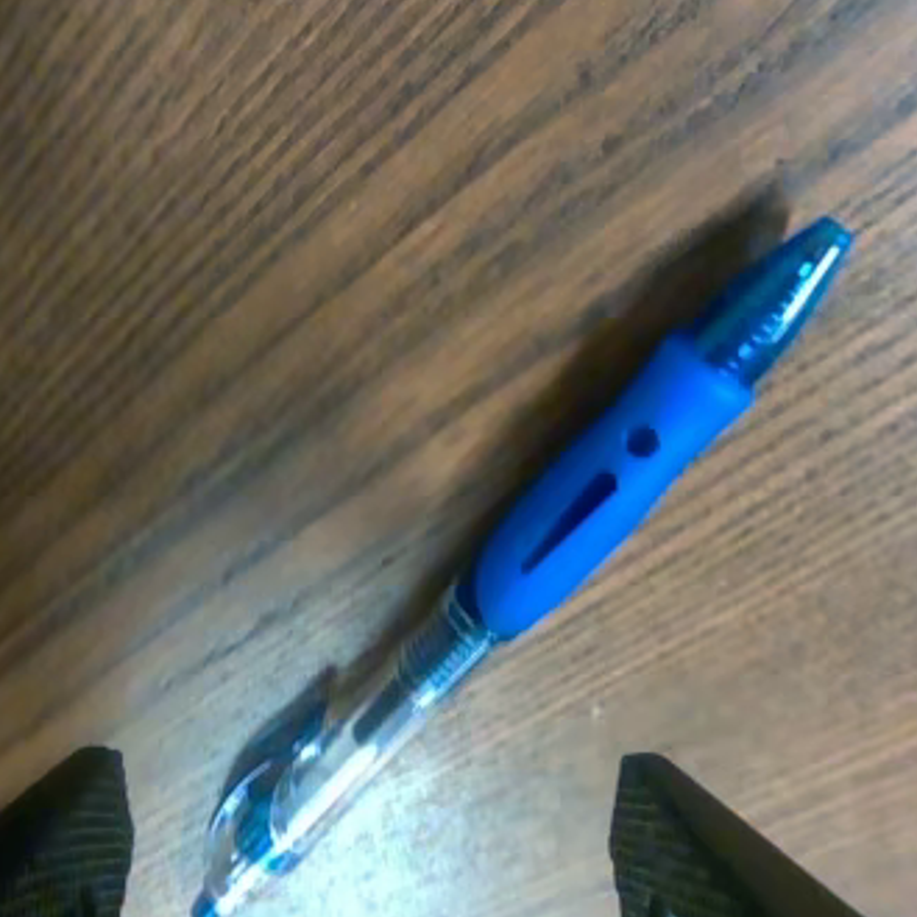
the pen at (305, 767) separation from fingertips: 4 centimetres
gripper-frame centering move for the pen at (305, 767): left 1 centimetre; down 3 centimetres
